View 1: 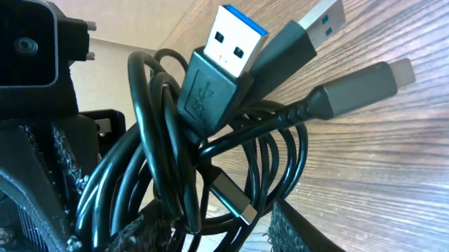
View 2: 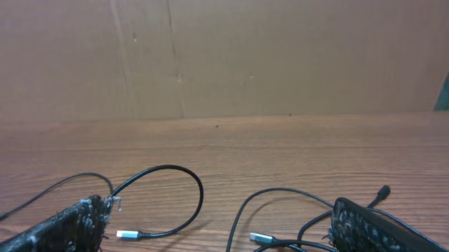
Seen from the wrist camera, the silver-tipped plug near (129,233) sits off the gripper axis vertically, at 183 mm down.
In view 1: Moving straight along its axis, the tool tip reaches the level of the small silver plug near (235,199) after 13 mm.
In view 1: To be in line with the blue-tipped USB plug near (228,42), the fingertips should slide 2 mm to the right.
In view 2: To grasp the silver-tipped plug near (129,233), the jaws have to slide left.
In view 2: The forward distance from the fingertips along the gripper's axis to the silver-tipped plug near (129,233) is 139 mm.
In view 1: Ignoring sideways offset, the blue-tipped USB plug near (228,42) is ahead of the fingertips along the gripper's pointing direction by 7 mm.
